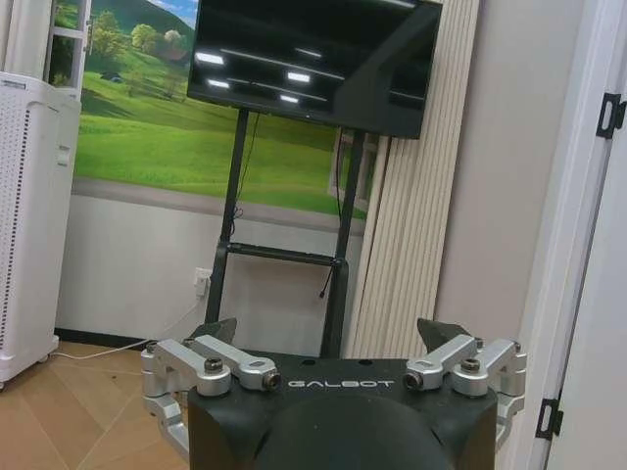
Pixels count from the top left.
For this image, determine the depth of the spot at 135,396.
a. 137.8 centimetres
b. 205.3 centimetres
a
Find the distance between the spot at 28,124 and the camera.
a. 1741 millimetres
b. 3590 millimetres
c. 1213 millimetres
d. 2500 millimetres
c
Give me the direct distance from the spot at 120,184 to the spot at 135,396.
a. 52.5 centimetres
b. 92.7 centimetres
b
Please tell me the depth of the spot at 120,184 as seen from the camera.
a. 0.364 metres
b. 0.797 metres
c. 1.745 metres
c
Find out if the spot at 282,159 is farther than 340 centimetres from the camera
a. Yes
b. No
b
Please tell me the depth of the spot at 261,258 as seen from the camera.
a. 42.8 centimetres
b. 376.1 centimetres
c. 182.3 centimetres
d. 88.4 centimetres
c
